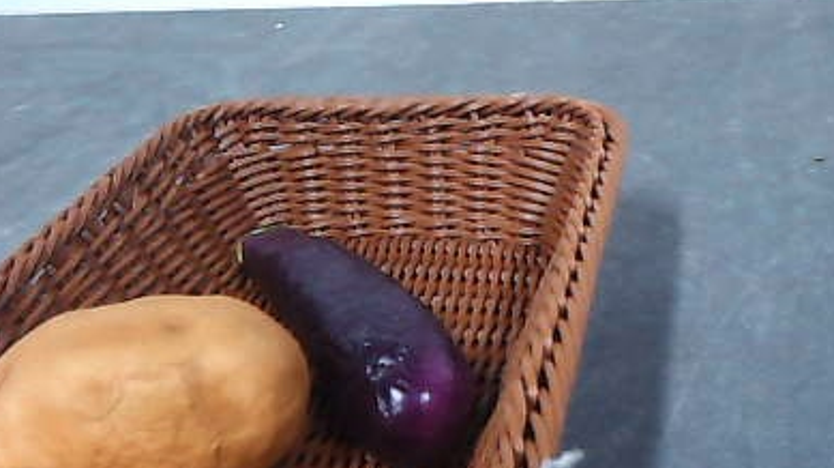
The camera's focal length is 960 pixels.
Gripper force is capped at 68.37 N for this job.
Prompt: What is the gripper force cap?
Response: The gripper force is capped at 68.37 N.

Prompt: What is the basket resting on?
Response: A grey surface

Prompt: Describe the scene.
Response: A brown woven basket sits on a grey surface and casts a shadow to its right. A glossy dark purple eggplant and a tan, potato-like object can be seen, with the tan object partly cut off at the lower left.

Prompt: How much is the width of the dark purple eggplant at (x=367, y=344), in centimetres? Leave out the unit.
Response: 3.7

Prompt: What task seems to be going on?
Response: It looks like produce is being put into or taken out of a basket.

